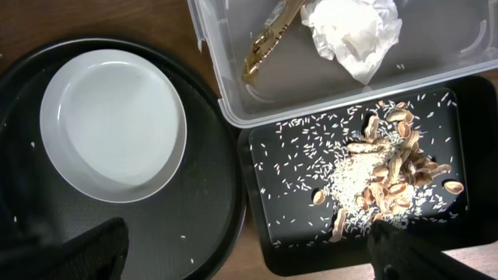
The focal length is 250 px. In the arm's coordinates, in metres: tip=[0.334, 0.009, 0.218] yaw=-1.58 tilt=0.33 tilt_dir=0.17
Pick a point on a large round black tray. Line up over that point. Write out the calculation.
Large round black tray: pixel (218, 210)
Going straight down, the gripper lands at: (258, 149)
Offset right in the picture ≈ -0.051 m
Offset up in the picture ≈ -0.081 m
Picture right, in the arm's axes = (cos(yaw), sin(yaw)) = (cos(-1.58), sin(-1.58)) = (-0.009, -1.000)
Picture up, in the arm's axes = (-sin(yaw), cos(yaw)) = (1.000, -0.009)
Move = offset right × picture right + offset up × picture up = -0.051 × (-0.009, -1.000) + (-0.081) × (1.000, -0.009) = (-0.081, 0.052) m
Goal = tip + move = (0.334, 0.009) + (-0.081, 0.052) = (0.253, 0.061) m
Length of the move = √((-0.081)² + 0.052²) = 0.096 m
Already lined up (within 0.02 m)? 0.096 ≥ 0.02, so no
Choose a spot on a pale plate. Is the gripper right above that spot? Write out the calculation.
Pale plate: pixel (117, 124)
Going straight down, the gripper lands at: (258, 149)
Offset right in the picture ≈ -0.181 m
Offset up in the picture ≈ 0.030 m
Picture right, in the arm's axes = (cos(yaw), sin(yaw)) = (cos(-1.58), sin(-1.58)) = (-0.009, -1.000)
Picture up, in the arm's axes = (-sin(yaw), cos(yaw)) = (1.000, -0.009)
Move = offset right × picture right + offset up × picture up = -0.181 × (-0.009, -1.000) + 0.030 × (1.000, -0.009) = (0.032, 0.181) m
Goal = tip + move = (0.334, 0.009) + (0.032, 0.181) = (0.366, 0.190) m
Length of the move = √(0.032² + 0.181²) = 0.184 m
Lined up (within 0.02 m)? 0.184 ≥ 0.02, so no
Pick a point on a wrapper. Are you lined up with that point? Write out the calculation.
Wrapper: pixel (268, 39)
Going straight down, the gripper lands at: (258, 149)
Offset right in the picture ≈ 0.010 m
Offset up in the picture ≈ 0.125 m
Picture right, in the arm's axes = (cos(yaw), sin(yaw)) = (cos(-1.58), sin(-1.58)) = (-0.009, -1.000)
Picture up, in the arm's axes = (-sin(yaw), cos(yaw)) = (1.000, -0.009)
Move = offset right × picture right + offset up × picture up = 0.010 × (-0.009, -1.000) + 0.125 × (1.000, -0.009) = (0.125, -0.011) m
Goal = tip + move = (0.334, 0.009) + (0.125, -0.011) = (0.459, -0.002) m
Length of the move = √(0.125² + (-0.011)²) = 0.125 m
Lined up (within 0.02 m)? 0.125 ≥ 0.02, so no
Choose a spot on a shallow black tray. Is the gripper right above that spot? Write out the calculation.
Shallow black tray: pixel (312, 249)
Going straight down, the gripper lands at: (258, 149)
Offset right in the picture ≈ 0.073 m
Offset up in the picture ≈ -0.130 m
Picture right, in the arm's axes = (cos(yaw), sin(yaw)) = (cos(-1.58), sin(-1.58)) = (-0.009, -1.000)
Picture up, in the arm's axes = (-sin(yaw), cos(yaw)) = (1.000, -0.009)
Move = offset right × picture right + offset up × picture up = 0.073 × (-0.009, -1.000) + (-0.130) × (1.000, -0.009) = (-0.131, -0.072) m
Goal = tip + move = (0.334, 0.009) + (-0.131, -0.072) = (0.203, -0.063) m
Length of the move = √((-0.131)² + (-0.072)²) = 0.149 m
Lined up (within 0.02 m)? 0.149 ≥ 0.02, so no
